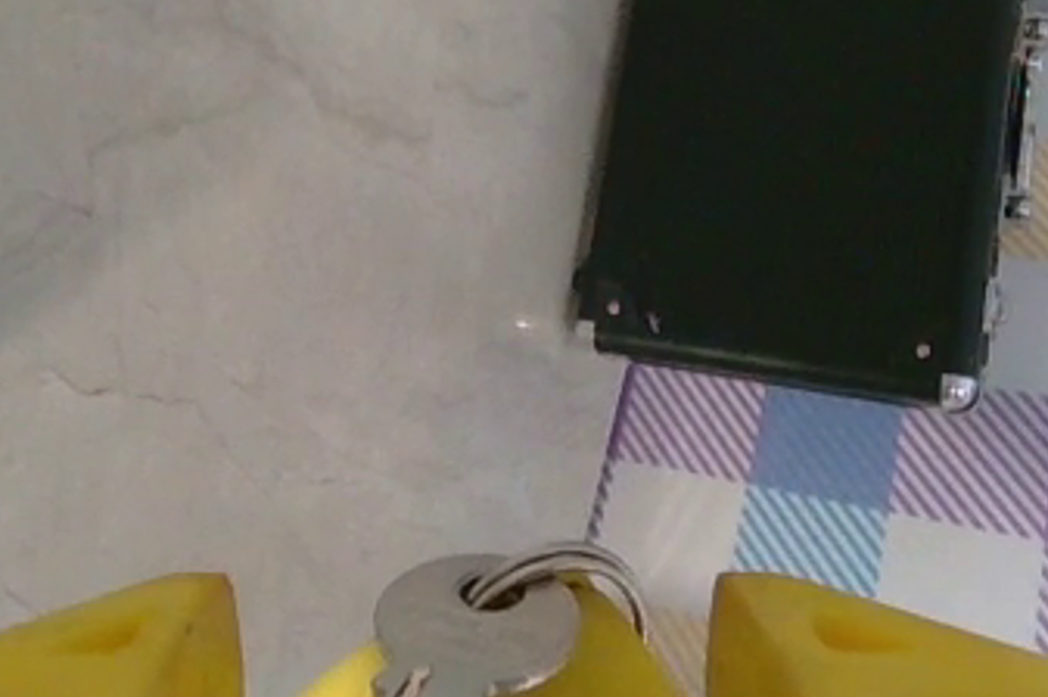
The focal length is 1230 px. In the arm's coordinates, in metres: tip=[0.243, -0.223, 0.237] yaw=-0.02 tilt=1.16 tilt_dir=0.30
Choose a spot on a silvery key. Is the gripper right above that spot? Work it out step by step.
Silvery key: pixel (436, 676)
Spot straight below the gripper: left of the image
Gap right in the image: about 0.000 m
Gap up in the image: about -0.005 m
Image right, in the arm's axes = (cos(yaw), sin(yaw)) = (cos(-0.02), sin(-0.02)) = (1.000, -0.020)
Image up, in the arm's axes = (-sin(yaw), cos(yaw)) = (0.020, 1.000)
Move = gap right * image right + gap up * image up = 0.000 * (1.000, -0.020) + (-0.005) * (0.020, 1.000) = (0.000, -0.005) m
New position = tip + move = (0.243, -0.223) + (0.000, -0.005) = (0.243, -0.228) m
Distance to move = sqrt(0.000^2 + (-0.005)^2) = 0.005 m
Lined up (within 0.02 m)? 0.005 < 0.02, so yes
